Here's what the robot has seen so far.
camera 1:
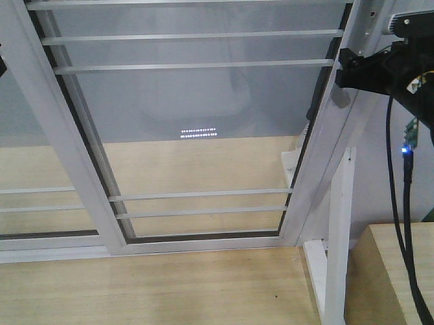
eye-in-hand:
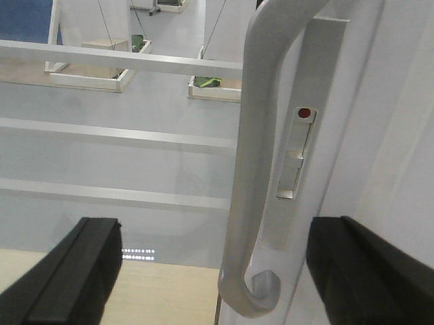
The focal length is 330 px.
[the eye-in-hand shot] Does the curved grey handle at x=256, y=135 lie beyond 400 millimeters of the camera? no
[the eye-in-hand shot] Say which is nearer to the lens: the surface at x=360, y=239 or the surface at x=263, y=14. surface at x=360, y=239
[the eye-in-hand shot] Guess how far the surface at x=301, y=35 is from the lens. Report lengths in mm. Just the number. 233
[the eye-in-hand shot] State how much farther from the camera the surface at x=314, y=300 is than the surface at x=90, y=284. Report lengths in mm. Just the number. 330
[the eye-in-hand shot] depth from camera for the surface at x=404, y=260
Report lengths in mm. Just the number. 87
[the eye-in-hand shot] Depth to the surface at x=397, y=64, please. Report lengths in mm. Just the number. 246
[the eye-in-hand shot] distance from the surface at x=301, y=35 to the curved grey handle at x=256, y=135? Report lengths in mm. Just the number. 78
